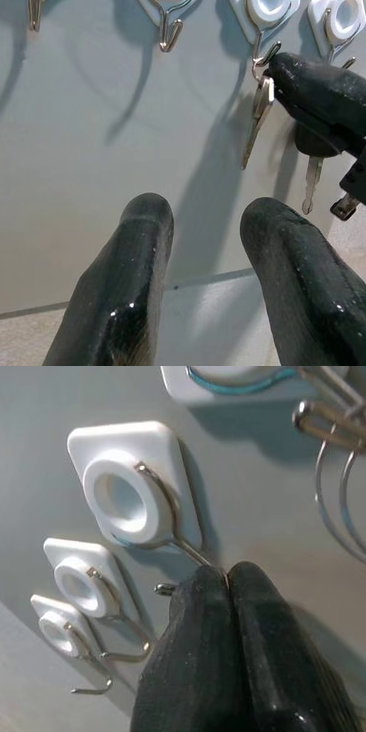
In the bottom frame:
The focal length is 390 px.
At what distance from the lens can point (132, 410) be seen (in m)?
0.106

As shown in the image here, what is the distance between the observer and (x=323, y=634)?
11.1 cm

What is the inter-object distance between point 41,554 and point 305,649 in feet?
0.498

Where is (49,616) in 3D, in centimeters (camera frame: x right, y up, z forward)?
(-7.2, -3.6, 20.8)

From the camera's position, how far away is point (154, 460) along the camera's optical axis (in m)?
0.107

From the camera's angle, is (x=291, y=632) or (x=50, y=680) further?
(x=50, y=680)

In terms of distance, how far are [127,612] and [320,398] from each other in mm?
120

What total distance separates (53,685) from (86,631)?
14.1cm

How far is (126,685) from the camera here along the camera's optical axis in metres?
0.211

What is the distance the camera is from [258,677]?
0.198ft

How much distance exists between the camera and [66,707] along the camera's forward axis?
32.3cm

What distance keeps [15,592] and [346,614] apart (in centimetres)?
20.0

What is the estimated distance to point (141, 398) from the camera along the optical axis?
0.335 ft

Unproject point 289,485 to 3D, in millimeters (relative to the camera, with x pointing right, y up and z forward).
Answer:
(25, 15, 89)

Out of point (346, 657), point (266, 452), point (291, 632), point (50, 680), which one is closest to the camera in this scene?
point (291, 632)

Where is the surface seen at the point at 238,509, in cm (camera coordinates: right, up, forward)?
(1.5, 1.1, 10.3)

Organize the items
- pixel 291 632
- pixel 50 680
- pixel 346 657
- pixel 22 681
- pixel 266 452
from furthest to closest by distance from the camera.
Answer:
pixel 22 681 > pixel 50 680 > pixel 346 657 > pixel 266 452 > pixel 291 632

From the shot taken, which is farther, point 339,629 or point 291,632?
point 339,629

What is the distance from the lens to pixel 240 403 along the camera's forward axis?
0.276ft

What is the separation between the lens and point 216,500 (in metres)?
0.106

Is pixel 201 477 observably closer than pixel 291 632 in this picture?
No

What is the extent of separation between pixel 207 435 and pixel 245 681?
0.198ft

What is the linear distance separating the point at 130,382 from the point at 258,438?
0.038m
